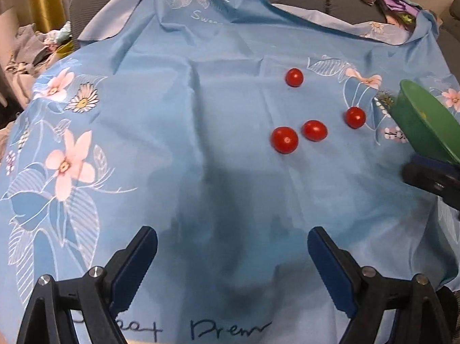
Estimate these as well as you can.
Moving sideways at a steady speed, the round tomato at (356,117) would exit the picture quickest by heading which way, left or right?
right
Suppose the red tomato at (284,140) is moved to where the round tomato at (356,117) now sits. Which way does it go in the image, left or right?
right
